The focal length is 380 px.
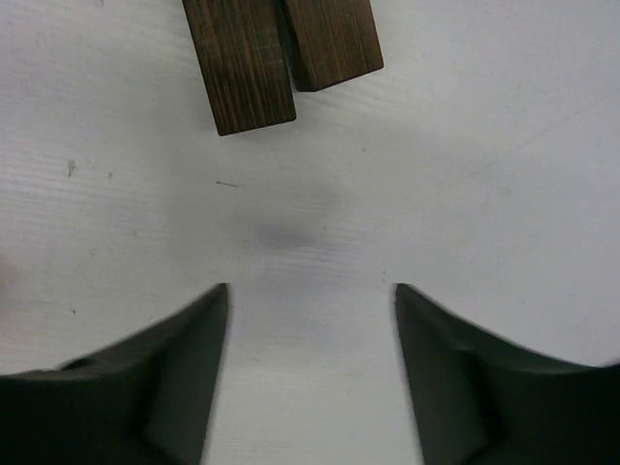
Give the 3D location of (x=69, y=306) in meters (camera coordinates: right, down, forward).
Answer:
(-0.113, 0.031, 0.172)

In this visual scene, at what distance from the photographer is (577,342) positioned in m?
0.255

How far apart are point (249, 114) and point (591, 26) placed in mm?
175

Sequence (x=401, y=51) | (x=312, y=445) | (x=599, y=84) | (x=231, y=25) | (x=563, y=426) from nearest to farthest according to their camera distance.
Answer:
1. (x=563, y=426)
2. (x=231, y=25)
3. (x=401, y=51)
4. (x=599, y=84)
5. (x=312, y=445)

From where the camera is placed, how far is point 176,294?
18.2cm

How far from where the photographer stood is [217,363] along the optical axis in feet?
0.428

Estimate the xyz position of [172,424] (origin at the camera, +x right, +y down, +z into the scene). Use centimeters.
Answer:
(-3.4, 4.4, 9.0)

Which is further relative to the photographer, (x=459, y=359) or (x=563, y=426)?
(x=459, y=359)

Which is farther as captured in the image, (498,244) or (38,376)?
(498,244)

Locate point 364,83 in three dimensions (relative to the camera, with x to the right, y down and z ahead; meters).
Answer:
(0.021, -0.068, 0.168)

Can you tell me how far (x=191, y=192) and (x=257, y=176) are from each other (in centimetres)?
3.0

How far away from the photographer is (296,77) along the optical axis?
0.151 meters

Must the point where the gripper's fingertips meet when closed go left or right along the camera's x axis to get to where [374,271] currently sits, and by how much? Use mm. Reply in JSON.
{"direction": "right", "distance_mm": 31}

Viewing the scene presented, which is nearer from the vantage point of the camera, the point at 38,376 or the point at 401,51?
the point at 38,376

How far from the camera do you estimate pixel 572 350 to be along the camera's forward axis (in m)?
0.257

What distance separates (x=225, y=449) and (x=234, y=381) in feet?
0.163

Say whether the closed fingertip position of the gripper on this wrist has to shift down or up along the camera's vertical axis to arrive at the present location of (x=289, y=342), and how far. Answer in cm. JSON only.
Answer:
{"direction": "down", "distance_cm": 3.8}

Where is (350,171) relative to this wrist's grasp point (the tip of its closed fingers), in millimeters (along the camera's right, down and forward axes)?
(17, -49, 32)

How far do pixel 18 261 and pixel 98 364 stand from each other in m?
0.122

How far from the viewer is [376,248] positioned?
7.81 inches

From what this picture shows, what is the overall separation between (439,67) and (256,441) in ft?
0.737

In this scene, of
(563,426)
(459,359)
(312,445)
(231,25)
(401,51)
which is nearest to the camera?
(563,426)

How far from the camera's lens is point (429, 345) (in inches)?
4.00

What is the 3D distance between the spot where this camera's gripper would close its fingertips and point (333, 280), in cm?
5.1

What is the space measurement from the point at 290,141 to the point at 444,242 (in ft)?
0.327

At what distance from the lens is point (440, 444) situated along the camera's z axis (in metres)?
0.094

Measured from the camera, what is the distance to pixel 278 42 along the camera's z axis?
129 mm
